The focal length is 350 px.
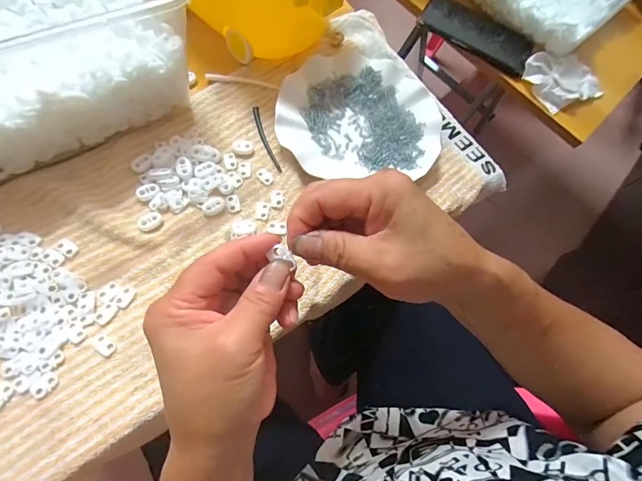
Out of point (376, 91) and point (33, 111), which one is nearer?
point (33, 111)

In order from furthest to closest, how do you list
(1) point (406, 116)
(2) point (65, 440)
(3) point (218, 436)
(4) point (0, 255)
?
(1) point (406, 116), (4) point (0, 255), (2) point (65, 440), (3) point (218, 436)

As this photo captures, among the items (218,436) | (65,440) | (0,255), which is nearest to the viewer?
(218,436)

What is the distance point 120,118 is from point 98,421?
0.264 meters

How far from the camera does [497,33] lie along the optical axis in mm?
541

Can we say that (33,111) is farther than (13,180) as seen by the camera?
No

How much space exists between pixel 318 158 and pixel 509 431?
30.2 centimetres

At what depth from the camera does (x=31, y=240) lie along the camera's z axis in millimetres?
316

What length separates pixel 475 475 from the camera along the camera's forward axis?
0.684 ft

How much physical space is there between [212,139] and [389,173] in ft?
0.836

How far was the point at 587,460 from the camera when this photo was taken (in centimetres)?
21.2

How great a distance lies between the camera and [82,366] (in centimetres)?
29.1

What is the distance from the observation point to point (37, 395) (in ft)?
0.906

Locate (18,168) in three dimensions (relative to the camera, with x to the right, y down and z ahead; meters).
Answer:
(-0.277, -0.066, 0.325)

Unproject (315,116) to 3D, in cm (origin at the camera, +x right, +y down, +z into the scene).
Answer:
(-0.6, -14.2, 40.5)

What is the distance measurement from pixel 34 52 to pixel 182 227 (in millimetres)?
217

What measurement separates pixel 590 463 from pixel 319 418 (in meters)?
0.354

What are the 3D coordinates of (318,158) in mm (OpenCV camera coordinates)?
(-2, -89, 384)

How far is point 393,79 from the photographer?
429 millimetres

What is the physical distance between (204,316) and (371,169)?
26.2 centimetres

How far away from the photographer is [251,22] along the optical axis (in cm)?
39.8

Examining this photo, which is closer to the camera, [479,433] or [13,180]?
[479,433]

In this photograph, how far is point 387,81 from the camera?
1.404ft
